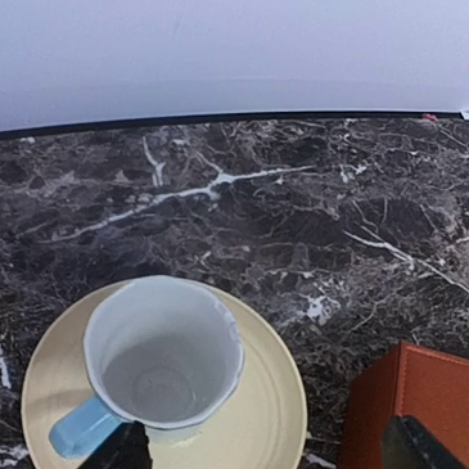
Does shifting the gripper rightward move it away from the cream saucer at (235, 467)? True or false?
true
Would the fingertips overshoot the level of the cream saucer at (235, 467) were the gripper moved 200 mm forward along its axis? True or false?
true
